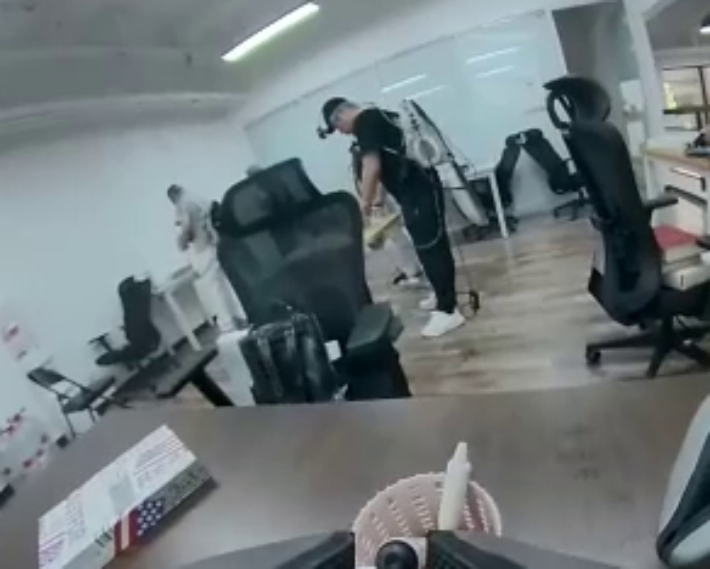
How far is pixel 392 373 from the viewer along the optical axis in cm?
98.9

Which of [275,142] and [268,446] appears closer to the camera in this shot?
[268,446]

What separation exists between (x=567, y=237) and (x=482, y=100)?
2.069 meters

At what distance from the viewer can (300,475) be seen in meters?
0.384

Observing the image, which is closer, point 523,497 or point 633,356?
point 523,497

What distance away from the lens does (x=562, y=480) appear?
25.7cm

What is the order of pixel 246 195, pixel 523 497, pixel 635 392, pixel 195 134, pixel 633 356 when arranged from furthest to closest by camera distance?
pixel 195 134 > pixel 633 356 > pixel 246 195 > pixel 635 392 > pixel 523 497

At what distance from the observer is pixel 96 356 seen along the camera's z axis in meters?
3.155

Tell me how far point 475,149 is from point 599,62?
5.985ft

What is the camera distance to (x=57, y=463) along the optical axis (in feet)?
2.112

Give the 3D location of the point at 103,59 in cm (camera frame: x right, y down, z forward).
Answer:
(-280.3, -260.7, 352.6)

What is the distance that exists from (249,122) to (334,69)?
1523 mm

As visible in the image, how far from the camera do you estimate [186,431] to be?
0.579 meters

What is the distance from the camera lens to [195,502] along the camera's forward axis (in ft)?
1.289

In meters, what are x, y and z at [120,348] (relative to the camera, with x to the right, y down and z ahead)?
(-2.326, 0.559, 3.291)

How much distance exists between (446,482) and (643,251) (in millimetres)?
1285

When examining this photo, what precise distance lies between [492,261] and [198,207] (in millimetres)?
2870

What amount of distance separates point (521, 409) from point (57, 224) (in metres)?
4.209

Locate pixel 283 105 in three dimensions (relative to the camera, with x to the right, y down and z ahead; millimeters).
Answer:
(-1039, -2583, 5163)

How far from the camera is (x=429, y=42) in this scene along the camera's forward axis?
425.5cm

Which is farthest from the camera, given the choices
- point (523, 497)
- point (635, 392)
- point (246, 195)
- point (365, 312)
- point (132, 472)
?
point (246, 195)

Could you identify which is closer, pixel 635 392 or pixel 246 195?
pixel 635 392

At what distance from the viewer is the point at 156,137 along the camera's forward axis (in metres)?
4.396
